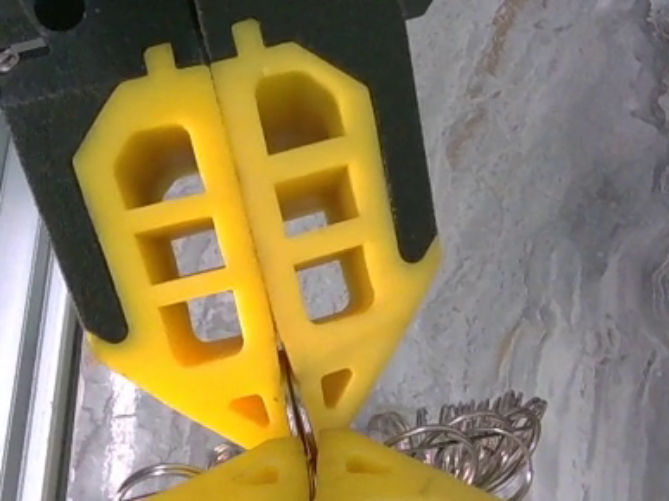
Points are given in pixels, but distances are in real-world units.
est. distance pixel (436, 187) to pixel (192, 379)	0.228 m.
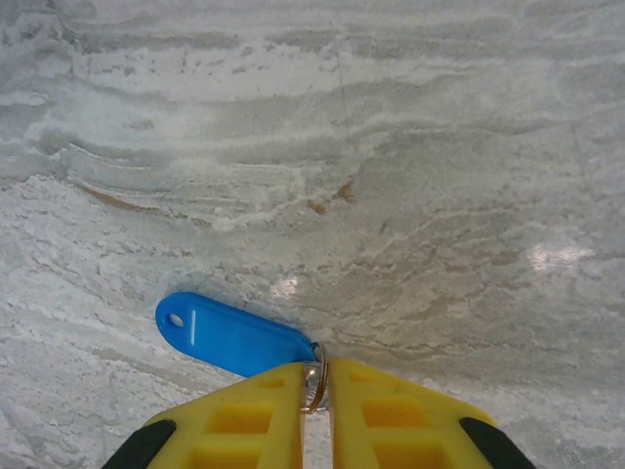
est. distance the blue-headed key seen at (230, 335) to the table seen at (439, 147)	0.072 m.
